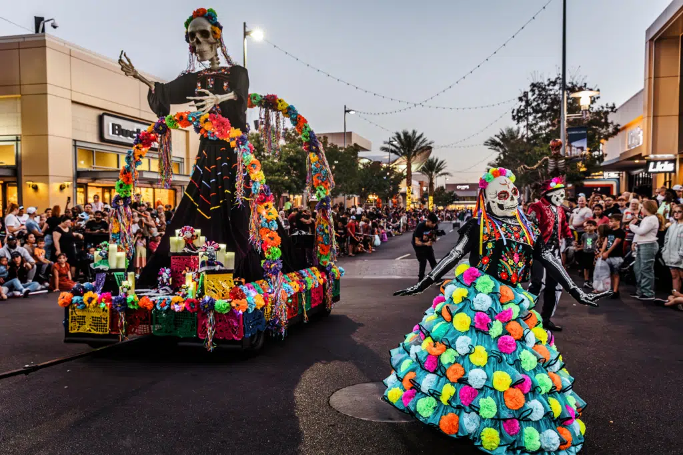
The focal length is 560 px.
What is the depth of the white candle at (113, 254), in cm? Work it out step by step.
Edge pixels: (113, 243), (111, 269)
True size ≈ 29.1 cm
Size in the image = √((113 - 111)² + (269 - 243)²) = 26 px
Depth = focal length · true size / size in the image = 560 · 29.1 / 26 = 626.8 cm
